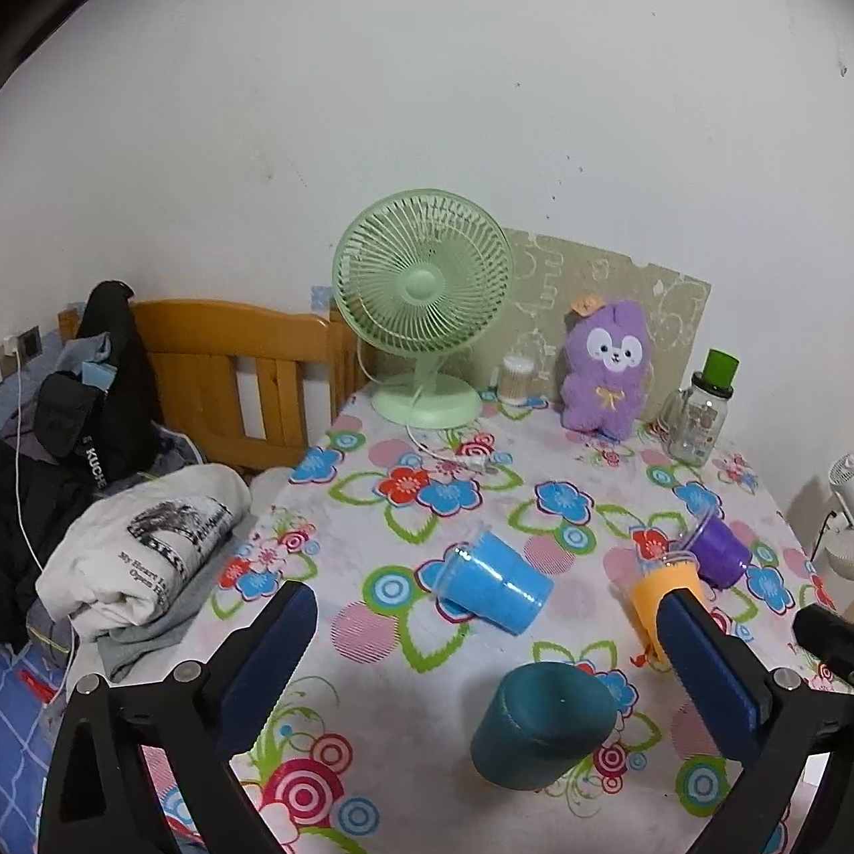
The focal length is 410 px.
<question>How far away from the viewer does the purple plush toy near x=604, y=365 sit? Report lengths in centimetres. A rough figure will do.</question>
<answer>About 60 centimetres.</answer>
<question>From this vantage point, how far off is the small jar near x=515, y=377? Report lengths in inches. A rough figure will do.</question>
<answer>About 26 inches.</answer>
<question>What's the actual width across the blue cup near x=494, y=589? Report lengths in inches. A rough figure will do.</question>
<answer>About 3 inches.</answer>
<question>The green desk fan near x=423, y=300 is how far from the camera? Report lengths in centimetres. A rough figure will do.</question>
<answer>About 44 centimetres.</answer>
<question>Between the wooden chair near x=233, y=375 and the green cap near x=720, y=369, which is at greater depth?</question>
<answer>The wooden chair.</answer>
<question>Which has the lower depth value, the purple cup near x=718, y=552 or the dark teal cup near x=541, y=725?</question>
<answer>The dark teal cup.</answer>
